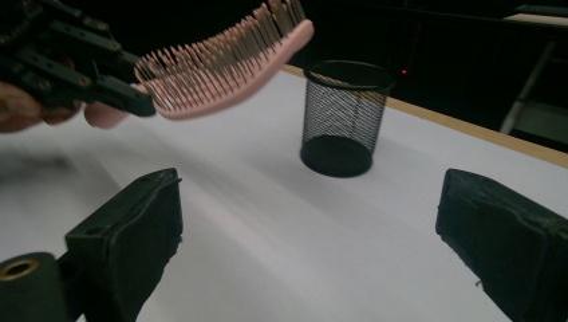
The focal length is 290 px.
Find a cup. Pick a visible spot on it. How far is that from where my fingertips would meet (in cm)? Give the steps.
Where the fingertips would meet: at (306, 183), depth ≈ 11.2 cm
Cup: at (332, 150), depth ≈ 29.2 cm
Ahead = object depth - fingertip depth = 29.2 - 11.2 = 18.0 cm
Right of the fingertips ≈ 4.1 cm
Down from the fingertips ≈ -1.9 cm
Total distance = sqrt(ahead^2 + right^2 + down^2) = sqrt(18.0^2 + 4.1^2 + (-1.9)^2) = 18.6 cm
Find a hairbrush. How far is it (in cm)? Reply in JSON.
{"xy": [200, 77], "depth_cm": 18.7}
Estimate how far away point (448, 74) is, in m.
1.587
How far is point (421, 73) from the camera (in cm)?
182.7
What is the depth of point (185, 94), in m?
0.193
